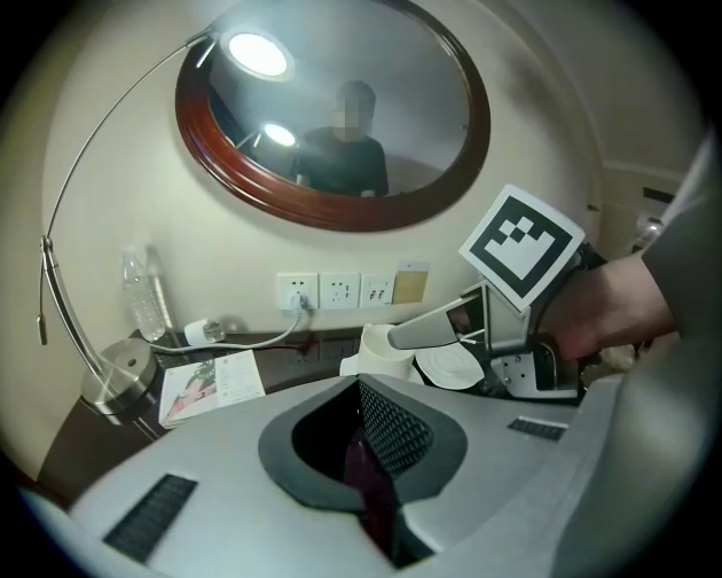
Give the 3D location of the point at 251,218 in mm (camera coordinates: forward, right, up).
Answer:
(295, -218, 141)

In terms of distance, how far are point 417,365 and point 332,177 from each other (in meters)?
0.41

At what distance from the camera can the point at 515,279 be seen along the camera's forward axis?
3.39 inches

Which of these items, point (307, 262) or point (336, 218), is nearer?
point (336, 218)

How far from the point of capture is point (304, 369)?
300 mm

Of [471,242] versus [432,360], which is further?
[432,360]

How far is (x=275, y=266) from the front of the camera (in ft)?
1.13

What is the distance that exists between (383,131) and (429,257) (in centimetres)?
32.6

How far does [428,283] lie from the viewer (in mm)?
479

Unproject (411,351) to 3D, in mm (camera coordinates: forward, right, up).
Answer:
(231, 72, -88)

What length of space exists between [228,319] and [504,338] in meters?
0.49

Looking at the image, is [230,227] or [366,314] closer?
[230,227]

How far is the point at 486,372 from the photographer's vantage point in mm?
312

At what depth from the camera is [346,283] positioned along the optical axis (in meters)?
0.40

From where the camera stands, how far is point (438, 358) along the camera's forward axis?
34.5 centimetres

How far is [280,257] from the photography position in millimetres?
340

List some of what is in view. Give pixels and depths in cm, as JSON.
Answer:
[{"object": "cup", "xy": [378, 348], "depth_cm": 25.5}]

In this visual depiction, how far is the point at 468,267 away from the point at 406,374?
433mm
